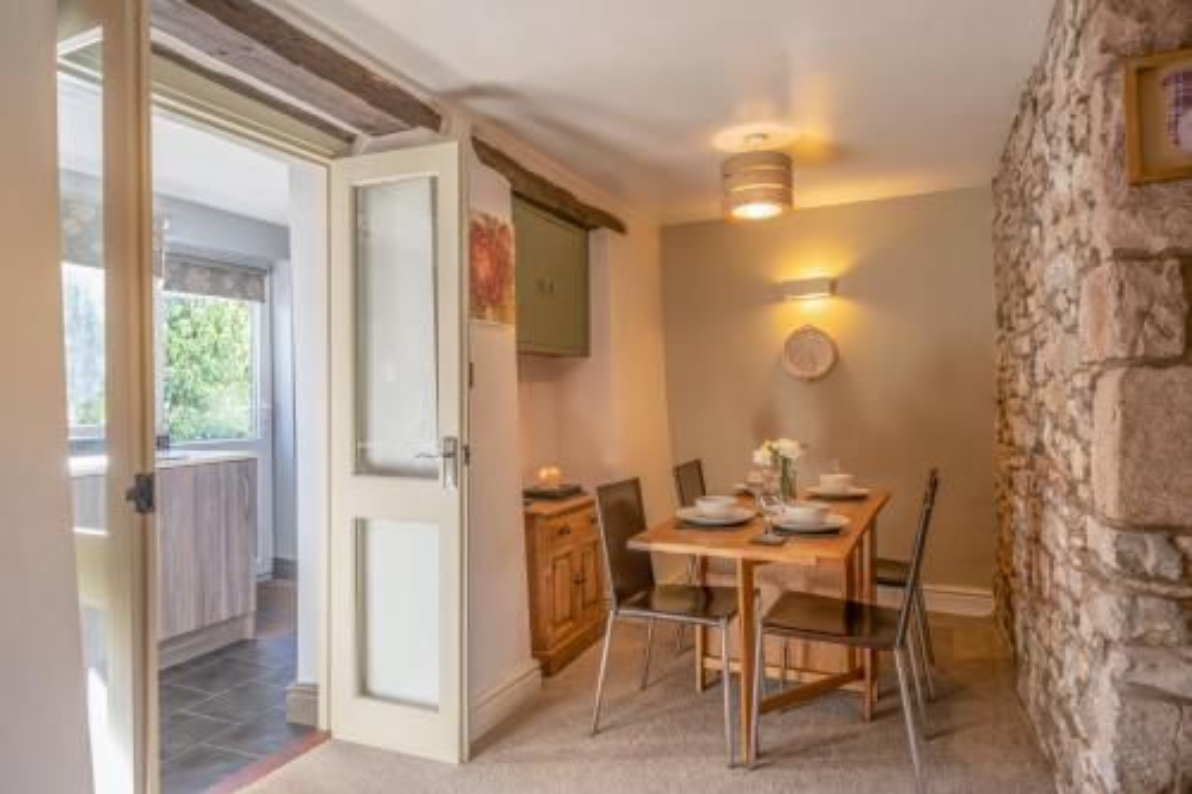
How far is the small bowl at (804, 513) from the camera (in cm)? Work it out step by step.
Opposite edges: (778, 512), (829, 512)
True size ≈ 17.9 cm
Size in pixels = 829 - 778 = 51 px
Focal length ≈ 790 px
Distance from the camera = focal length * true size / size in pixels = 790 * 17.9 / 51 = 277.3 cm
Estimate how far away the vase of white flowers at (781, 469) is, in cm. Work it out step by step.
Opposite edges: (780, 437), (781, 499)
True size ≈ 23.9 cm
Size in pixels = sqrt((781 - 780)^2 + (499 - 437)^2) = 62 px
Distance from the camera = focal length * true size / size in pixels = 790 * 23.9 / 62 = 304.5 cm
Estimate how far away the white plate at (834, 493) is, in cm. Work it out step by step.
Opposite edges: (806, 493), (869, 493)
True size ≈ 28.1 cm
Size in pixels = 869 - 806 = 63 px
Distance from the camera = focal length * true size / size in pixels = 790 * 28.1 / 63 = 352.4 cm
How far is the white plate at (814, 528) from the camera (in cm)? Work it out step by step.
Opposite edges: (776, 529), (846, 520)
True size ≈ 24.6 cm
Size in pixels = sqrt((846 - 776)^2 + (529 - 520)^2) = 71 px
Distance from the camera = focal length * true size / size in pixels = 790 * 24.6 / 71 = 273.7 cm
